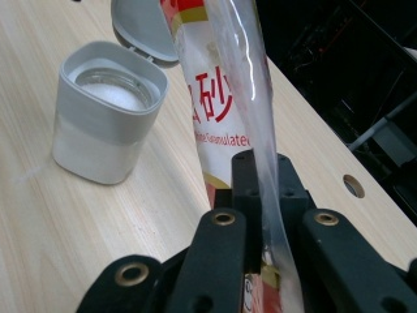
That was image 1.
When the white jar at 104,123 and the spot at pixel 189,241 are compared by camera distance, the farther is the spot at pixel 189,241.
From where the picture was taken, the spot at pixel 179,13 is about 0.124 m away.
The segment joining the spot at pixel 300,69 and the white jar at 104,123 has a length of 2.012 m.
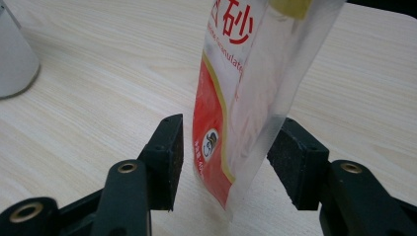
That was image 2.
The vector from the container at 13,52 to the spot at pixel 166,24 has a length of 0.192 m.
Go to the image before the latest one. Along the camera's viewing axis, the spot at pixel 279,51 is 1.700 m out.
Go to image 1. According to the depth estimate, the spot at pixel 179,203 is 0.303 m from the camera.
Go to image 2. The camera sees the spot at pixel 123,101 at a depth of 0.218 m.
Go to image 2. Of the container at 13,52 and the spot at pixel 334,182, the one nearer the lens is the spot at pixel 334,182.
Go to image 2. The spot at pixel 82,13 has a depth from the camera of 0.346 m.
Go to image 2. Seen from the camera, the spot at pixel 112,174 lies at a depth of 0.065 m.
